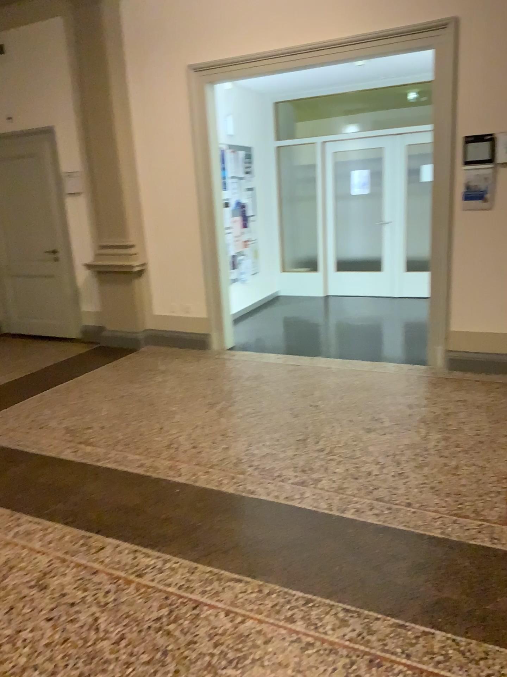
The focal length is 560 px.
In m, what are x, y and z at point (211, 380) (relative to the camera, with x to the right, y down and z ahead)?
(-0.34, 0.41, 4.64)

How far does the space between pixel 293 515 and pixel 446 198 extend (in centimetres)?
283

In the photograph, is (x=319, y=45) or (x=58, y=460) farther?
(x=319, y=45)

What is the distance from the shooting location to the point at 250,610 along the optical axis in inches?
81.3

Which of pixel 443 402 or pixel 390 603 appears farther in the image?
pixel 443 402

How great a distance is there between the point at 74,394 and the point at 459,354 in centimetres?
310

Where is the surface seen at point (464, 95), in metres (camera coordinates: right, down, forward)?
(1.54, -1.70, 4.07)

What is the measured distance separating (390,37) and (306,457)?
3145 millimetres

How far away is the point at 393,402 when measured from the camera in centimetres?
396

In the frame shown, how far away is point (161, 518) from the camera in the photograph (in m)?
2.68

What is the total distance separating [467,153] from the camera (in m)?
4.18

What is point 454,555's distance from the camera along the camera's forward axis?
2307mm

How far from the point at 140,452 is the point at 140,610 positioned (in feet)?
4.52

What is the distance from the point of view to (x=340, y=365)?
4848 millimetres

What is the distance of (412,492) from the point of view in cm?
279

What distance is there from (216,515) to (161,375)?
2.29m

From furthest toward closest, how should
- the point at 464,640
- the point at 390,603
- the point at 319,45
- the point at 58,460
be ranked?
the point at 319,45
the point at 58,460
the point at 390,603
the point at 464,640

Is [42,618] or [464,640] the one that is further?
[42,618]

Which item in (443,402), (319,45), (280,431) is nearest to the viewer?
(280,431)

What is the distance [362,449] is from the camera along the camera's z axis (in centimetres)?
328

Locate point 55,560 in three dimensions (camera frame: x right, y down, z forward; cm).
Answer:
(-85, 99, 242)

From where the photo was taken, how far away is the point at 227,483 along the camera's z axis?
9.79 feet

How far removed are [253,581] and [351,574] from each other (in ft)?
1.27
